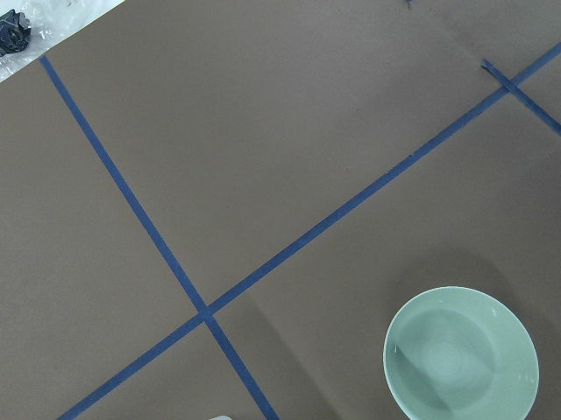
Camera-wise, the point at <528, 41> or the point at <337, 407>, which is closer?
the point at <337, 407>
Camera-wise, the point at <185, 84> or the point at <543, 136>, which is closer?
the point at <543, 136>
